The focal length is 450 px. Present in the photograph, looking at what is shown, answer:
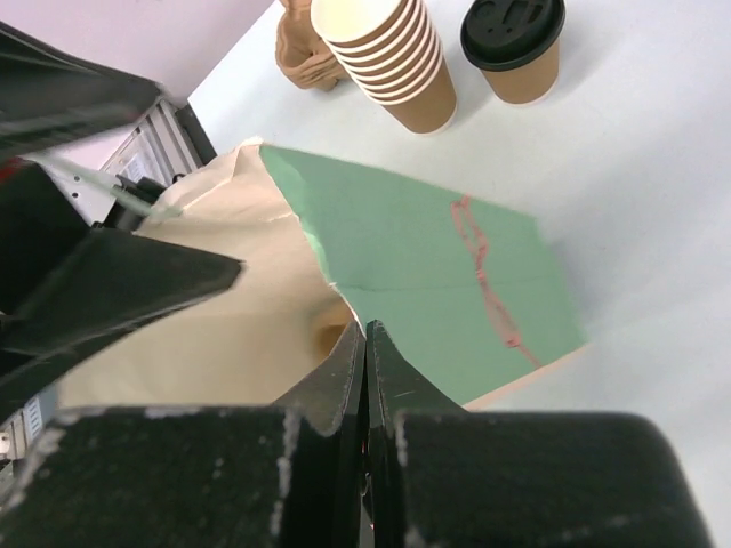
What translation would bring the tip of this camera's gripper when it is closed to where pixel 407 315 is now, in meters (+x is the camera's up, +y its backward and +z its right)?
(0.002, -0.022, 0.015)

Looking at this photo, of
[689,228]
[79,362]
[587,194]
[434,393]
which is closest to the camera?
[434,393]

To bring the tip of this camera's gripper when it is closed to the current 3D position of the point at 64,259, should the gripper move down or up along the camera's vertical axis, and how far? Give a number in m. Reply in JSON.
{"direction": "up", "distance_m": 0.024}

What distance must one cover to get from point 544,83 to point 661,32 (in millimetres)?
114

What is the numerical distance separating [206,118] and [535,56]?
53.4 centimetres

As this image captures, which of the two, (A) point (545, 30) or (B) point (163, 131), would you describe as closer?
(A) point (545, 30)

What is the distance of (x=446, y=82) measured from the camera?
45.1 cm

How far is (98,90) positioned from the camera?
4.52 inches

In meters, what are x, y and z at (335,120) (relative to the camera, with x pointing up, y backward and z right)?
(0.205, -0.583, -0.046)

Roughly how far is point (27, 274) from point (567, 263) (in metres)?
0.39

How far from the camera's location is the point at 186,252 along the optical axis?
0.608 feet

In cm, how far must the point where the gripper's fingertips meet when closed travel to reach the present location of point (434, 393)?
6.5

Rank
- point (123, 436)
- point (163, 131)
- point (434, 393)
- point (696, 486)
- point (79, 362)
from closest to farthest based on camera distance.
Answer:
1. point (123, 436)
2. point (434, 393)
3. point (79, 362)
4. point (696, 486)
5. point (163, 131)

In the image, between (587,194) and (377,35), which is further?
(587,194)

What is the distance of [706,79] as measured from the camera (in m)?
0.39

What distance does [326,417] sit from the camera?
0.239 ft

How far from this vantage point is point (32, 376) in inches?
6.68

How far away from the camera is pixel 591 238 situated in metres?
0.40

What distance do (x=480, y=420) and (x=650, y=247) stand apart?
1.368ft

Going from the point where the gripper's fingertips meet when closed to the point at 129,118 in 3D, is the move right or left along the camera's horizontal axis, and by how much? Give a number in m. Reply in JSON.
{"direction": "left", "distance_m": 0.062}

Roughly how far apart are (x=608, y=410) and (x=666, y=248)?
0.476ft

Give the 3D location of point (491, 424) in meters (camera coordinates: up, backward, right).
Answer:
(-0.011, -0.033, 0.009)

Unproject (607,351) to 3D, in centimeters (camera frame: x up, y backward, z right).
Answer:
(-6.3, -37.6, 20.1)

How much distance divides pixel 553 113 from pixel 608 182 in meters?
0.09

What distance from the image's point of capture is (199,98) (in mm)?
742

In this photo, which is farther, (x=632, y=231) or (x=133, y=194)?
(x=133, y=194)

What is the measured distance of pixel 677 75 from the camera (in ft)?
1.31
